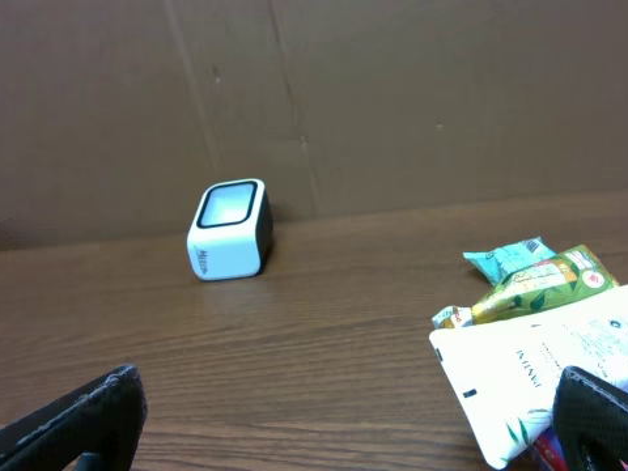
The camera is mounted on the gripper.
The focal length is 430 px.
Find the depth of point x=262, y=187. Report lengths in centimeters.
~57.1 cm

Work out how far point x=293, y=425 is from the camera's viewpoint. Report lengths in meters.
~0.313 m

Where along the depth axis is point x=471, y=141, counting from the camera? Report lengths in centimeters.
~55.8 cm

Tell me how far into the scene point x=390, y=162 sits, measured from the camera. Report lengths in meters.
~0.598 m

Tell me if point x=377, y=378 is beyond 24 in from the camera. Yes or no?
no

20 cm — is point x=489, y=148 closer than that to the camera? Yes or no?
no

